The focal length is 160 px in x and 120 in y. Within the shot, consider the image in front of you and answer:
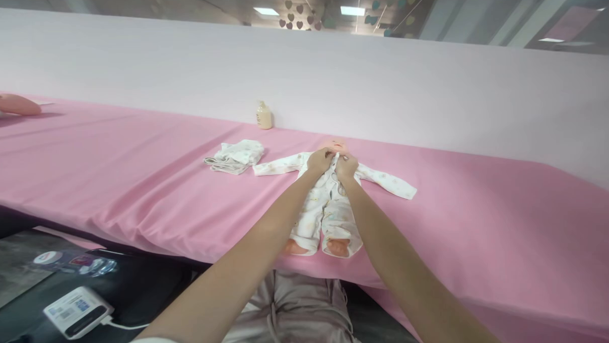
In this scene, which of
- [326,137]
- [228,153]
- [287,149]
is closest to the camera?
[228,153]

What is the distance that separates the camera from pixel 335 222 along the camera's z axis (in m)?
0.306

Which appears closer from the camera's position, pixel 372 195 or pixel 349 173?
pixel 349 173

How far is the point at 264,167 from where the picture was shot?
0.519m

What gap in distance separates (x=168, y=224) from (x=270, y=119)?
29.48 inches

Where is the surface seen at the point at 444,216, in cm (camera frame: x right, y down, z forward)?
(37.3, 15.8, 39.0)

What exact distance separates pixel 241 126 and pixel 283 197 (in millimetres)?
784

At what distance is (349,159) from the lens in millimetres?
417

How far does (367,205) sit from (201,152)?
616 millimetres

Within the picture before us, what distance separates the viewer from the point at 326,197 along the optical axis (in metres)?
0.390

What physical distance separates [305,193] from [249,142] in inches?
15.54

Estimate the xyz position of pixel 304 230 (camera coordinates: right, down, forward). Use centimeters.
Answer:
(0.1, 15.2, 30.4)

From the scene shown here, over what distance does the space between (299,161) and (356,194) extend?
0.826 feet

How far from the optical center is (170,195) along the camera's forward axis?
41.8cm

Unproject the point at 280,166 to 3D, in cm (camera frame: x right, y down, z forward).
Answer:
(-7.8, -2.1, 51.5)

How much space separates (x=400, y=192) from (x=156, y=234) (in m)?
0.608

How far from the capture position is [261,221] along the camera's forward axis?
23.6 centimetres

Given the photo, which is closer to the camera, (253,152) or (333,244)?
(333,244)

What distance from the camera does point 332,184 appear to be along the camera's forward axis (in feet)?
1.363

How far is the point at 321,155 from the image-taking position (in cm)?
42.6

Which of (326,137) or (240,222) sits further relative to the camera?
(326,137)

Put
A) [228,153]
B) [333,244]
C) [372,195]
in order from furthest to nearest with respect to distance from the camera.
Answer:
[228,153], [372,195], [333,244]

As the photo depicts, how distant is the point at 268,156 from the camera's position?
0.636m
